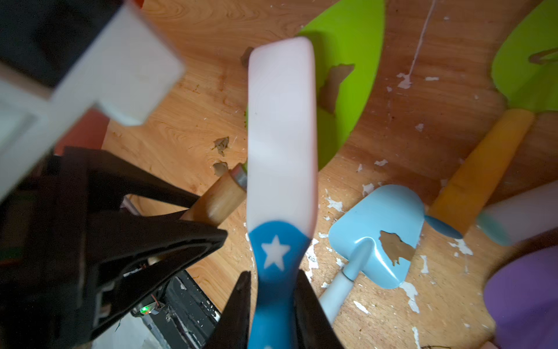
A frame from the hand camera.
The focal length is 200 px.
Prompt: I need to know which is nearer the camera, the spot at (90, 38) or the spot at (478, 260).
Response: spot at (90, 38)

Prompt: I need to know which is nearer the camera, the spot at (185, 228) or the spot at (41, 288).
Response: spot at (41, 288)

Prompt: I need to know which is nearer the camera, the spot at (481, 307) or the spot at (56, 247).
Response: spot at (56, 247)

Prompt: distance from camera to the spot at (504, 256), in meters? Digits only.
Response: 0.154

Prompt: how far is it the spot at (504, 256) to the spot at (90, 38)
Answer in meters. Digits only.
Response: 0.271

Prompt: How far are the spot at (185, 228) and the spot at (478, 260) from each other, in meters? Digits only.
Response: 0.228

